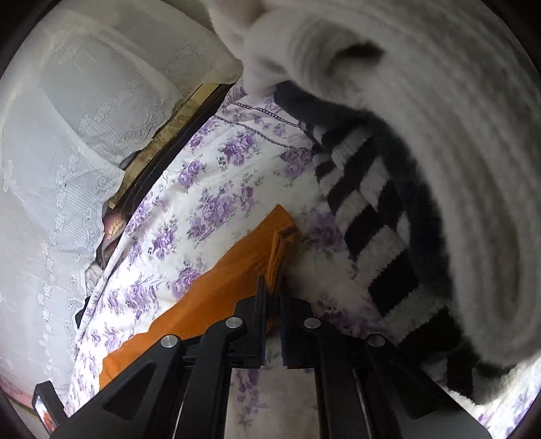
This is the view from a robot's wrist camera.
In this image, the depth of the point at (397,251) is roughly 2.6 inches.
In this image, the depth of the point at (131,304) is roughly 9.1 inches.
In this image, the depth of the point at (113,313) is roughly 10.0 inches.
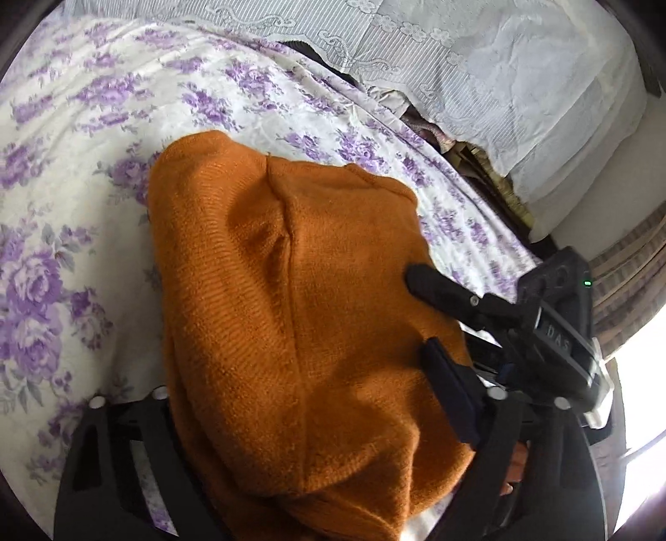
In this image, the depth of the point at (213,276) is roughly 3.0 inches.
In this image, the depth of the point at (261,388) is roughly 2.8 inches.
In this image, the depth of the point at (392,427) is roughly 3.2 inches.
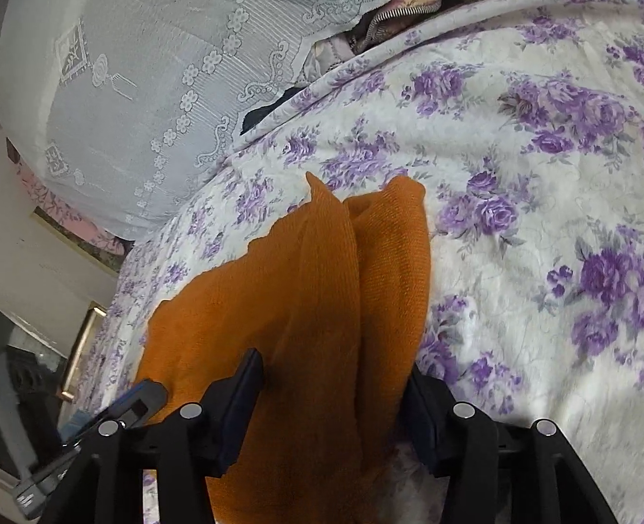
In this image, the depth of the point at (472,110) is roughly 5.4 inches.
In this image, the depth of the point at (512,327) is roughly 3.2 inches.
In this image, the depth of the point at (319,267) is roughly 5.0 inches.
